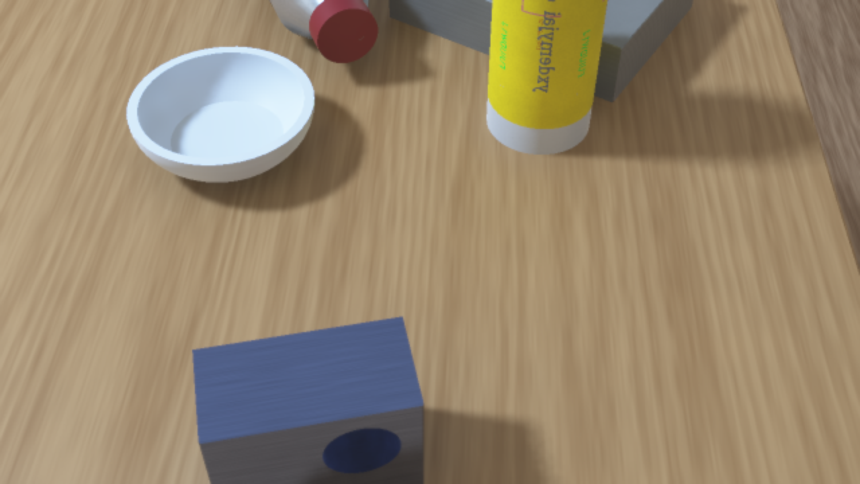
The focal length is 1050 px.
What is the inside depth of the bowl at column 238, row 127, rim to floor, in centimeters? ~2.0 centimetres.
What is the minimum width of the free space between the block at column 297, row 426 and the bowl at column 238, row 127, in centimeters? ~11.4 centimetres.
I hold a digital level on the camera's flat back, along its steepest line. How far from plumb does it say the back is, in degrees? ~47°.
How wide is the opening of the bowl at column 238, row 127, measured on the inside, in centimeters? ~7.2 centimetres.
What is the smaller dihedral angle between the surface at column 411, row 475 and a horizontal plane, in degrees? ~90°.
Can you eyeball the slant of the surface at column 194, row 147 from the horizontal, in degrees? ~0°.
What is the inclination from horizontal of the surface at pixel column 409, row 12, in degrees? ~90°.
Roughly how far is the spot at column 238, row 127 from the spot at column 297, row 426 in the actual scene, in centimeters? ~20.1 centimetres.
